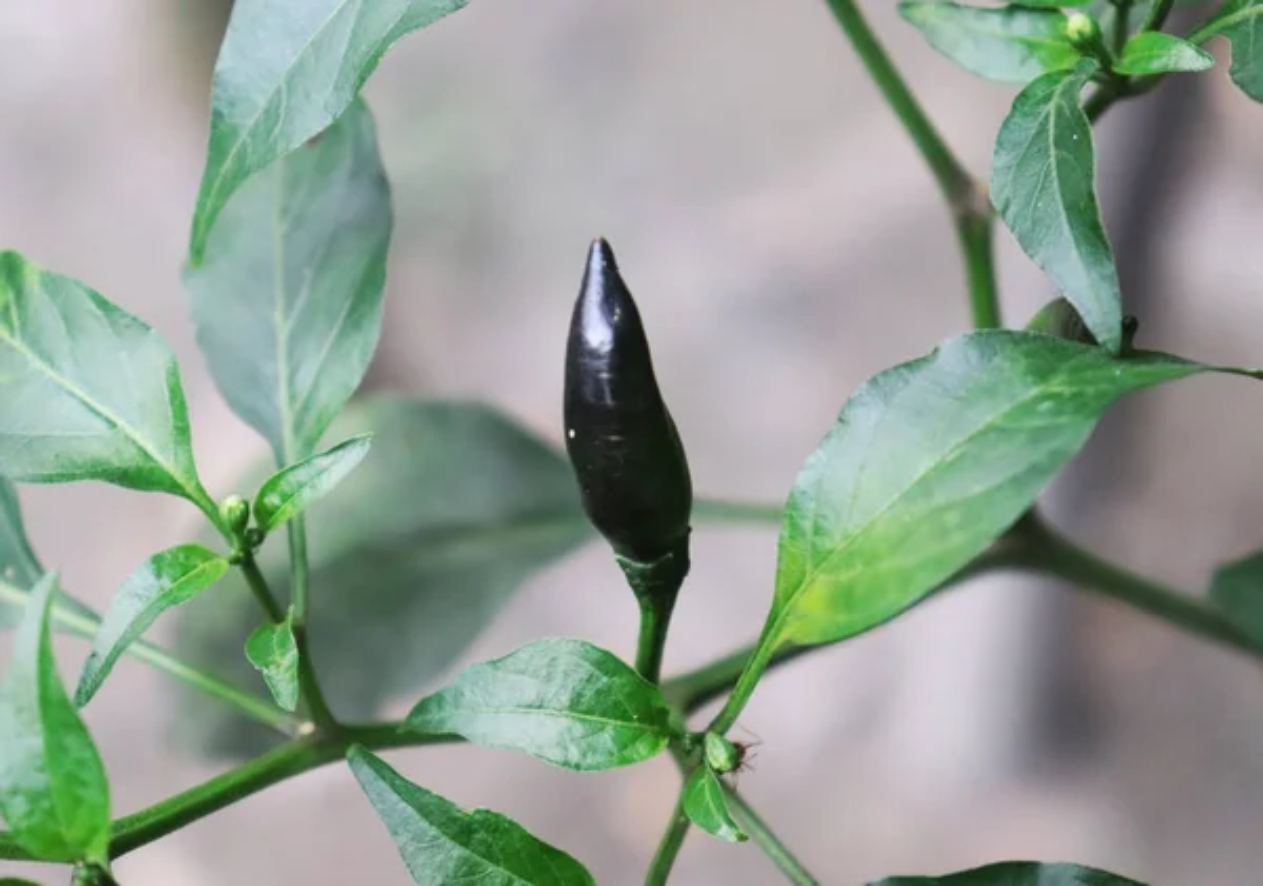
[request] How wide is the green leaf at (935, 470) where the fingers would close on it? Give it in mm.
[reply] I'd say 19 mm.
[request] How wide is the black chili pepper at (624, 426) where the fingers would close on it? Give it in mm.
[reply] I'd say 10 mm.
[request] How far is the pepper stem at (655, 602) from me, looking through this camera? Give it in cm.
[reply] I'd estimate 21.5 cm.
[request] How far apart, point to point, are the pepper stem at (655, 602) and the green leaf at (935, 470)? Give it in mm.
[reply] The distance is about 38 mm.
